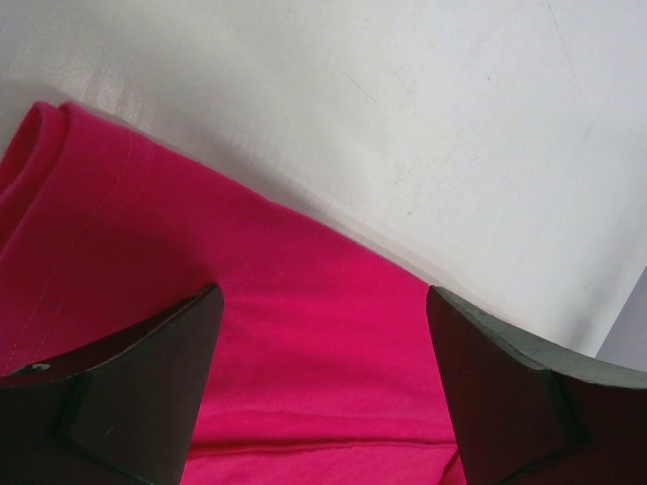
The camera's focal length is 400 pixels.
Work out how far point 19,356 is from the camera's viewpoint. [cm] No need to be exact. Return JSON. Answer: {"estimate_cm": 11}
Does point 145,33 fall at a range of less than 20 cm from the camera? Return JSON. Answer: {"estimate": true}
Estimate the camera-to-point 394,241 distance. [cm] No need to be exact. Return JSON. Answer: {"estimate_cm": 20}
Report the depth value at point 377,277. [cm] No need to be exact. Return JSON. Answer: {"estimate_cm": 20}
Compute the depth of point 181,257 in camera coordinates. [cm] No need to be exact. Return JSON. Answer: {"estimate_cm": 13}
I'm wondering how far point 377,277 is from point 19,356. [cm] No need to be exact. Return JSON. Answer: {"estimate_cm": 14}
